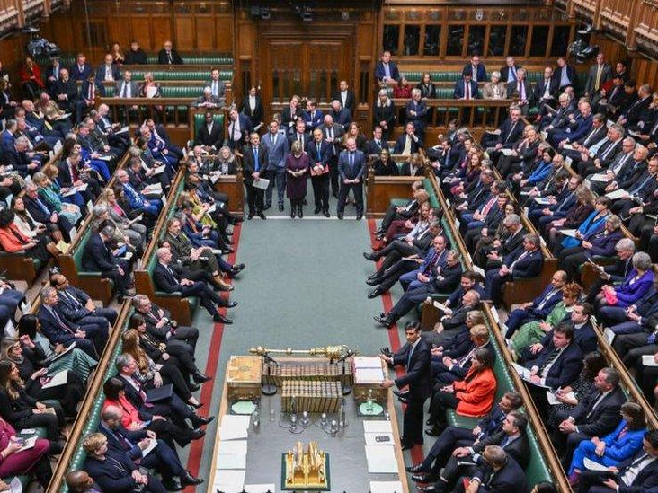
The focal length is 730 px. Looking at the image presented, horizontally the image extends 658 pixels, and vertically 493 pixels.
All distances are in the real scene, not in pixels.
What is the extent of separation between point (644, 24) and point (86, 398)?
31.4ft

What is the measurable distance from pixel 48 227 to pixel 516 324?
5704 millimetres

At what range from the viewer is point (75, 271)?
27.8ft

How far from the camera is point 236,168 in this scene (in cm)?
1197

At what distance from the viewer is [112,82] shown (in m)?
14.0

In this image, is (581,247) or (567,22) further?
(567,22)

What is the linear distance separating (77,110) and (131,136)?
1.13 meters

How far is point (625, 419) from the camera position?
18.6 ft

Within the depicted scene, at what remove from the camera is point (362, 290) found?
9.78 metres

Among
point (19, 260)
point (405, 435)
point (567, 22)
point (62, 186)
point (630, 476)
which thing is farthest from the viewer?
point (567, 22)

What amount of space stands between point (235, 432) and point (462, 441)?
6.47 ft

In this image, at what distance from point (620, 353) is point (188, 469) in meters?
4.35

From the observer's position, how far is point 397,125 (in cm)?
1454

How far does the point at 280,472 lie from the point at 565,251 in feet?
15.6

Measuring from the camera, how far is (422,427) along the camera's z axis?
23.3 ft

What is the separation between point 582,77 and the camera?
49.6 ft

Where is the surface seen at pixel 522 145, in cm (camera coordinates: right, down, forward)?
(315, -165, 1192)

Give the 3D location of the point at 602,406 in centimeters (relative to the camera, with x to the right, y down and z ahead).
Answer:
(222, 130, 597)

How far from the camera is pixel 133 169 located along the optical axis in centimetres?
1064

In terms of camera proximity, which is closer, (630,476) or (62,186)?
(630,476)

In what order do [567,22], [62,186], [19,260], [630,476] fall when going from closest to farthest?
[630,476] < [19,260] < [62,186] < [567,22]

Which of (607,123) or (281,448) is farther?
(607,123)

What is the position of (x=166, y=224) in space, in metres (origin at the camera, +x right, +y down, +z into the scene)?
(-2.07, -0.27, 9.21)
